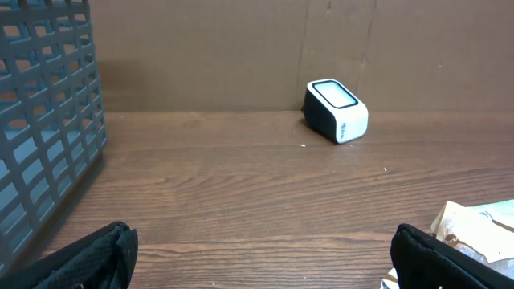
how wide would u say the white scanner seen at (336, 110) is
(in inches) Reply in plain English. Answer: The white scanner seen at (336, 110) is roughly 5.6 inches across.
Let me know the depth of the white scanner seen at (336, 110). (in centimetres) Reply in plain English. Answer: The camera sees the white scanner seen at (336, 110) at a depth of 47.5 centimetres.
